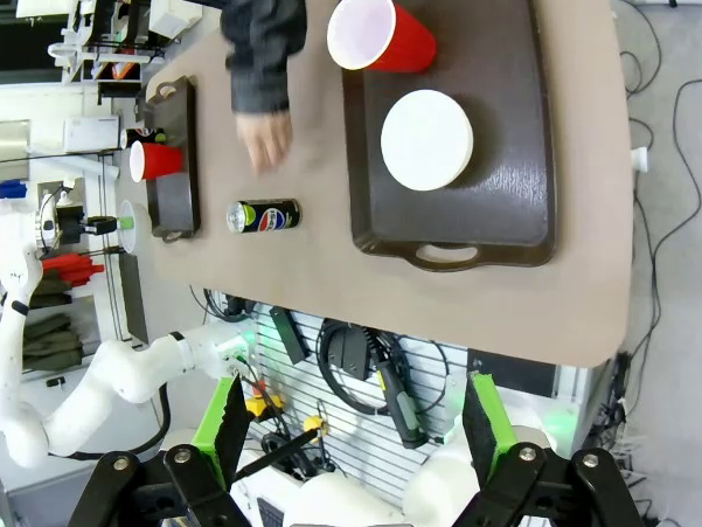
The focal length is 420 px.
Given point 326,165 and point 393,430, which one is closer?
point 326,165

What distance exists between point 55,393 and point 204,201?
428.9cm

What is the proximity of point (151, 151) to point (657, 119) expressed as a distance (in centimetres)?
139.0

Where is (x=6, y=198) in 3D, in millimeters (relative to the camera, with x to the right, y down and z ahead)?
(-3363, -651, 3136)

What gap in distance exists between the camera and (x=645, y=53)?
0.957m

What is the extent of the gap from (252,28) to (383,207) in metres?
0.296

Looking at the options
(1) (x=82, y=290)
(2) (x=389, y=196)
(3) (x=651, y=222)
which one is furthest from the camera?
(1) (x=82, y=290)

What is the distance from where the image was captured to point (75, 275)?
3.762 m

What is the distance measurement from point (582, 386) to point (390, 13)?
0.558m

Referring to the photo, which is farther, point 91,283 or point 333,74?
point 91,283

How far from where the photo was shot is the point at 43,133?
337.3 cm

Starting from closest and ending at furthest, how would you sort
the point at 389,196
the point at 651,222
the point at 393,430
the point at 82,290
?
the point at 389,196
the point at 393,430
the point at 651,222
the point at 82,290

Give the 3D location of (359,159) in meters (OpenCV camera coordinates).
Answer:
(0.011, -0.145, 0.578)

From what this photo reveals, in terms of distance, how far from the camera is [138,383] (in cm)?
89.0

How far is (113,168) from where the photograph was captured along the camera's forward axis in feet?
13.170

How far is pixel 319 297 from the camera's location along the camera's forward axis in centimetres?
70.0

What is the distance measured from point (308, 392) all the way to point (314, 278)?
0.421m

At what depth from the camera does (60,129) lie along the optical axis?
349.2cm

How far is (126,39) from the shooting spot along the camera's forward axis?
2.480 m

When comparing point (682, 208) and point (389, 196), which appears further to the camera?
point (682, 208)

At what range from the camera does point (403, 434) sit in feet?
2.438

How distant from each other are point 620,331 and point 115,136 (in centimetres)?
468.3

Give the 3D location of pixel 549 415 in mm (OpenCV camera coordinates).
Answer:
(312, 237, 587)
